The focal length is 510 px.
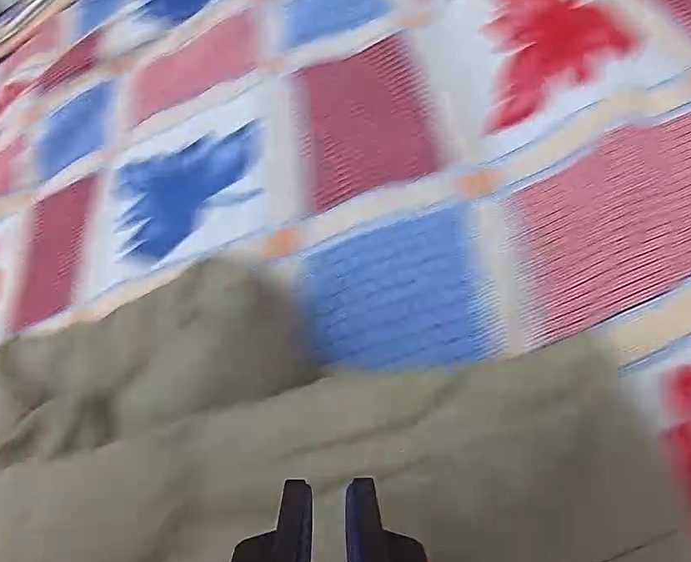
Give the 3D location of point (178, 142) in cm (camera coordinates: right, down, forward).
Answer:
(-13.5, -11.9, 40.3)

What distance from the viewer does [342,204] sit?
31.0 centimetres

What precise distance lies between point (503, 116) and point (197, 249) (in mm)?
214

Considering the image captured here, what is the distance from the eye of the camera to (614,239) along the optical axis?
0.230 meters

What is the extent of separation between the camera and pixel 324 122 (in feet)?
1.158

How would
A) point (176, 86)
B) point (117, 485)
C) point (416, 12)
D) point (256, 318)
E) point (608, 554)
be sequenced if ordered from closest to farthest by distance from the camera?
point (608, 554) → point (117, 485) → point (256, 318) → point (416, 12) → point (176, 86)

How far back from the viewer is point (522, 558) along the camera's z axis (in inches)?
5.31

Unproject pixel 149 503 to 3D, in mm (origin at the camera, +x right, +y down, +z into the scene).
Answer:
(-78, 86, 181)

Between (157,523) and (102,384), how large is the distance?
10.7cm

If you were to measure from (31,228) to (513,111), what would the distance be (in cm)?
43.4

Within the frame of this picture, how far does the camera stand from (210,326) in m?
0.243

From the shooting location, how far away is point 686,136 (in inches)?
9.04

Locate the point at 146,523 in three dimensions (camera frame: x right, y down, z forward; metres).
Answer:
(-0.079, 0.094, 0.177)

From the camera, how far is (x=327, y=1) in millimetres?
421

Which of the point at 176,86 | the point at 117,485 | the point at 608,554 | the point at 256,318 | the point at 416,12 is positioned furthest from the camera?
the point at 176,86

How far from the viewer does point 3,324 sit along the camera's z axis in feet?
1.275

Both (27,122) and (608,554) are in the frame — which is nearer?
(608,554)

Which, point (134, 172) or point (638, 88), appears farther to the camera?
point (134, 172)

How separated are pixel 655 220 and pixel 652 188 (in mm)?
20

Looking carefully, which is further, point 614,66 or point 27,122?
point 27,122

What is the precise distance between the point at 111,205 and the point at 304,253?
206 millimetres

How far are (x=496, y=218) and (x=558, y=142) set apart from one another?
63 millimetres

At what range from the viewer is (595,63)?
0.278m
